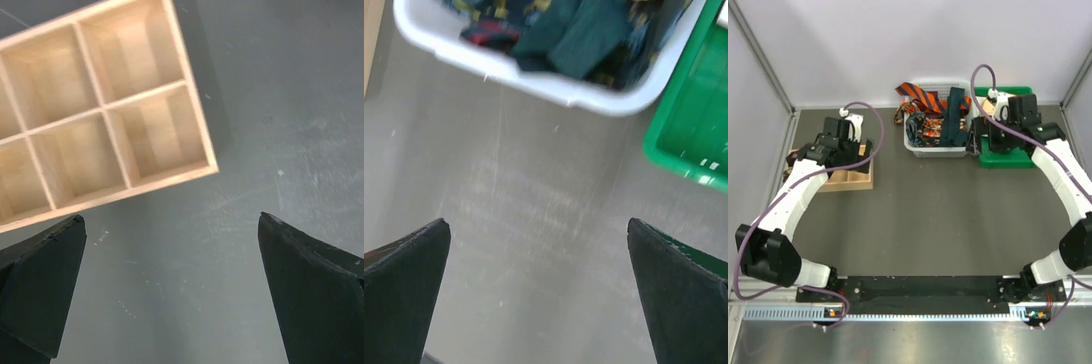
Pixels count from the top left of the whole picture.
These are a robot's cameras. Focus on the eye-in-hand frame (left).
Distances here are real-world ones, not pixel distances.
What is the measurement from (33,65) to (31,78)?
0.01 meters

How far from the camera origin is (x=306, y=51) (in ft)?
0.93

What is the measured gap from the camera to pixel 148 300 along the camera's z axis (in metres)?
0.34

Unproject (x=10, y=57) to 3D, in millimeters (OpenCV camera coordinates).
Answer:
(-157, -114, 262)

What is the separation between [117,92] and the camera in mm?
296

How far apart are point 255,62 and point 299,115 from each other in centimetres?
6.7

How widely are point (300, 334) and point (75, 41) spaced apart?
0.29m

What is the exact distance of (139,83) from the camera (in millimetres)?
294

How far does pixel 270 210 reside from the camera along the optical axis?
1.032 feet

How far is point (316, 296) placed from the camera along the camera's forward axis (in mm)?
90

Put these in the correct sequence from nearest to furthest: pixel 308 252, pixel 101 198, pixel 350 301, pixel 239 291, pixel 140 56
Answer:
pixel 350 301 < pixel 308 252 < pixel 101 198 < pixel 140 56 < pixel 239 291

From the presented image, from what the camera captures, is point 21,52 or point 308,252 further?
point 21,52

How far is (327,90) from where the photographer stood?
0.952 feet

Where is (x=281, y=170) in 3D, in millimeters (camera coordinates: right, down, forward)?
(101, -12, 306)

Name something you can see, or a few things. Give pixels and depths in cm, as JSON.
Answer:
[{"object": "wooden divider box", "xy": [74, 122], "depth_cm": 26.8}]

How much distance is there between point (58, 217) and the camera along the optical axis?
32.3 centimetres

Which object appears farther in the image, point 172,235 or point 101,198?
point 172,235

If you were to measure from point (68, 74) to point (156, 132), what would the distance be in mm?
107
